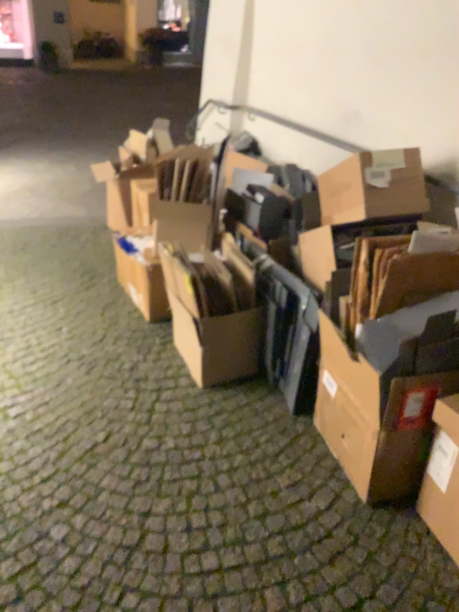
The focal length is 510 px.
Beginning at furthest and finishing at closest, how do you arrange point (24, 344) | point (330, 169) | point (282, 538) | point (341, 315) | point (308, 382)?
point (24, 344) → point (308, 382) → point (330, 169) → point (341, 315) → point (282, 538)

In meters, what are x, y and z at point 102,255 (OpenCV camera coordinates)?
(-0.84, -0.29, 3.45)

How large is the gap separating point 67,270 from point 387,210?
207 centimetres

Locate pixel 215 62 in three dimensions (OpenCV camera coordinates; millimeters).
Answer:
(-101, -1782, 3865)

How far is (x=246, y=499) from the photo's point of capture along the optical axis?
5.48 ft

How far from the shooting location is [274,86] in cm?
326

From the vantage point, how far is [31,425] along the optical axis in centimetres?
192

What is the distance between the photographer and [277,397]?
216 cm

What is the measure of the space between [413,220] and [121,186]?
2.16 meters

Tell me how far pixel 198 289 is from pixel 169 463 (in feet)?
2.15

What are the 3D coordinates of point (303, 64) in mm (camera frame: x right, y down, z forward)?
(425, -1329, 2912)

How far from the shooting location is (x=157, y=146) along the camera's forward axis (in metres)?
3.58

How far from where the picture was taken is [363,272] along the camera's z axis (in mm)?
1564

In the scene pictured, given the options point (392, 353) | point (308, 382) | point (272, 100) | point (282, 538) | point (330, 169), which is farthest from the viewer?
point (272, 100)

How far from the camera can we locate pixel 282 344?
2.07 metres

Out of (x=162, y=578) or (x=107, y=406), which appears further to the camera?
(x=107, y=406)

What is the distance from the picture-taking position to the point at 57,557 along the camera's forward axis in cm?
145

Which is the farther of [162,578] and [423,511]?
[423,511]

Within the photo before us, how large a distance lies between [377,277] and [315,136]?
1.60 metres

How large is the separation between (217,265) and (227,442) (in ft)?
2.29

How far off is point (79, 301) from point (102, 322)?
29 cm

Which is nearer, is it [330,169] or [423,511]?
[423,511]

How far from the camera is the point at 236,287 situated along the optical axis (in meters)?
2.10
